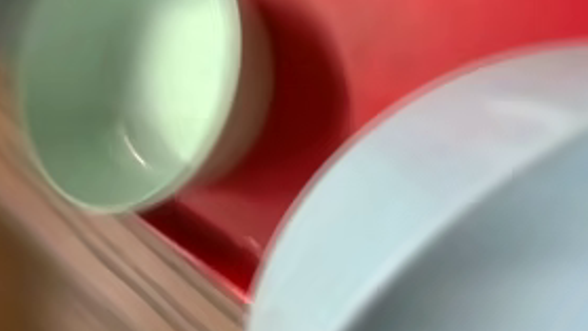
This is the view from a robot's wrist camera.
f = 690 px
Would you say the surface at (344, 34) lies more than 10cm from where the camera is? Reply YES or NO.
YES
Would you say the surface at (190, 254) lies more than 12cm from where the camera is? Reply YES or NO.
YES
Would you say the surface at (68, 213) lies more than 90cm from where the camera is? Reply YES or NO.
NO
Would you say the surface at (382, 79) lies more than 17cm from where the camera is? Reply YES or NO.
YES
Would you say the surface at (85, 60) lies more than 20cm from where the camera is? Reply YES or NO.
YES
